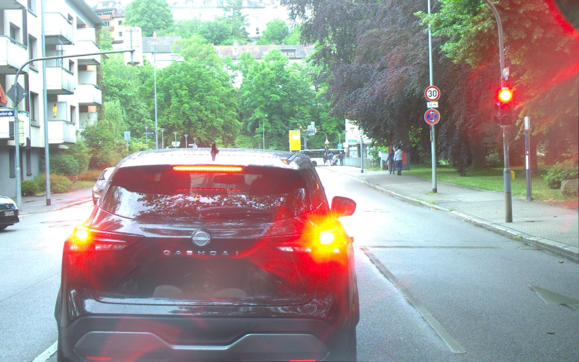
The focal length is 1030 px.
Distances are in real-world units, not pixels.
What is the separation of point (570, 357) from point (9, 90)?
114 ft

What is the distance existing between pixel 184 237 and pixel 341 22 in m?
59.2

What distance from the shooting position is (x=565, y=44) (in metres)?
33.5

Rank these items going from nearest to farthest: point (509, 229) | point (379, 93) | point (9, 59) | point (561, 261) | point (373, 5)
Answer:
point (561, 261) → point (509, 229) → point (9, 59) → point (379, 93) → point (373, 5)

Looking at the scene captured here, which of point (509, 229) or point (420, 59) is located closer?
point (509, 229)

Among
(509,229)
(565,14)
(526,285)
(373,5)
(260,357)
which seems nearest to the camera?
(260,357)

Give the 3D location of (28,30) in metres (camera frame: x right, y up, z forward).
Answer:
(-11.97, 6.72, 47.68)

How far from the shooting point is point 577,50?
3243 cm

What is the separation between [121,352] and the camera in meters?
5.74

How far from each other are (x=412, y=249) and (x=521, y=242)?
299cm

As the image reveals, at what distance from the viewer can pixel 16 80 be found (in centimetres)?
4420

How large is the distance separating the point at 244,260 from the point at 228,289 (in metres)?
0.18

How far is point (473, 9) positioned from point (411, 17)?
21.8 meters

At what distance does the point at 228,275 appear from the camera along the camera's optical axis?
18.8 feet

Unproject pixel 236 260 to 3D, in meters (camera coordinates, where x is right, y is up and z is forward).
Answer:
(-0.29, -0.46, 5.76)

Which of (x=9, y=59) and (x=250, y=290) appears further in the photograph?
(x=9, y=59)

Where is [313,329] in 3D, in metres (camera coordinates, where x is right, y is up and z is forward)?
(0.14, -0.85, 5.78)

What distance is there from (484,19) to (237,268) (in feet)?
91.9

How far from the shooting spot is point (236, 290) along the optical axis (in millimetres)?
5792

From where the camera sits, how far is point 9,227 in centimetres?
2564

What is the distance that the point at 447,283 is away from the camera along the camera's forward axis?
1302 cm

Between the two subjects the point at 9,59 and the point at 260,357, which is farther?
the point at 9,59

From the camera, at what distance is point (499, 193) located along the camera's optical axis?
3684cm
